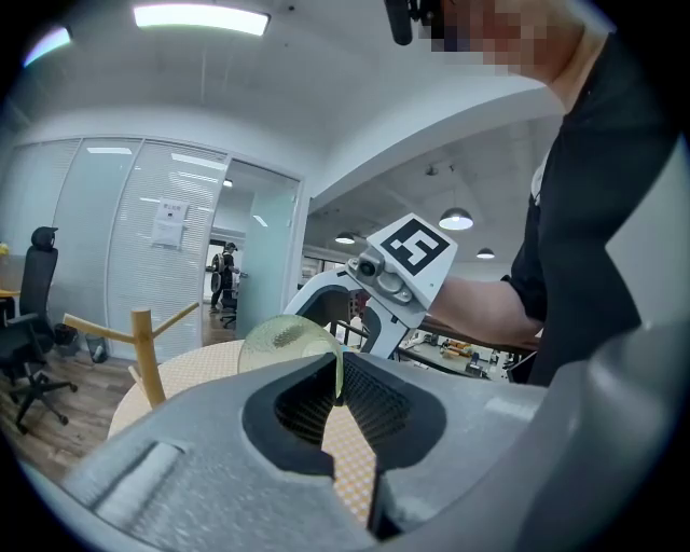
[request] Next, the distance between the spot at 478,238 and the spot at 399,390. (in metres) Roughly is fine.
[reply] 5.7
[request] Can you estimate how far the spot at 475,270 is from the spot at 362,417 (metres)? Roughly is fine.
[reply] 6.2
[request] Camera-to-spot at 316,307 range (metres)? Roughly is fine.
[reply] 0.2
